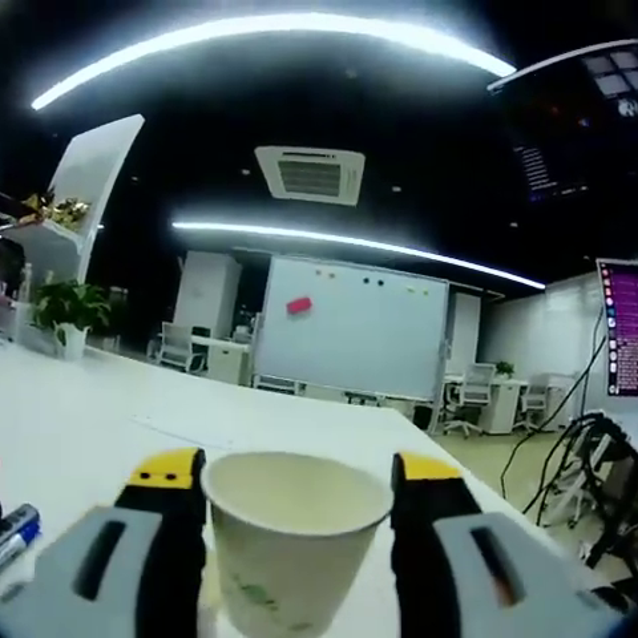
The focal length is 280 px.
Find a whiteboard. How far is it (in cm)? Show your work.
Position in the image: (367, 335)
Edges: (263, 312), (443, 342)
Size in the image = √((443 − 263)² + (342 − 312)²) = 182 px
True size ≈ 90.3 cm
Depth = focal length × true size ÷ size in the image = 280 × 90.3 ÷ 182 = 138.9 cm
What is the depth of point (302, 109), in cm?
177.7
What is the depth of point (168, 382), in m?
0.911
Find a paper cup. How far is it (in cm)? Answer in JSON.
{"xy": [306, 537], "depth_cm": 5.8}
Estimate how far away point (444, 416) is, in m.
3.818
